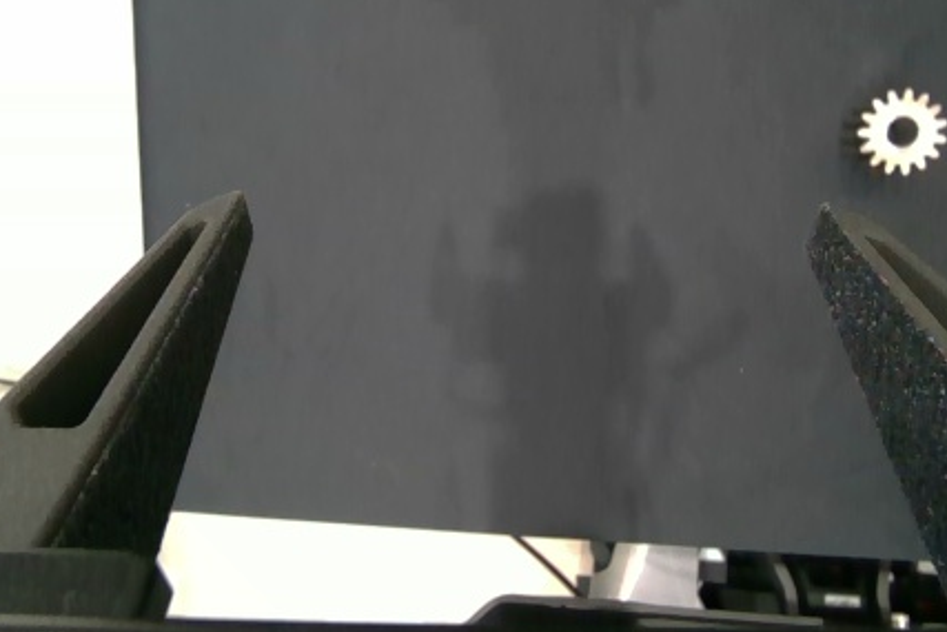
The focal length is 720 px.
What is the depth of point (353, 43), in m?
0.414
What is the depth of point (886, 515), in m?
0.403
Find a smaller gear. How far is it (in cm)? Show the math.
Pixel: (901, 131)
Endpoints: (859, 131), (941, 131)
Size in pixels = 941 - 859 = 82 px
Actual size ~ 4.0 cm
Distance from the camera = focal length * actual size / size in pixels = 720 * 4.0 / 82 = 35.1 cm
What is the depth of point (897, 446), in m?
0.100
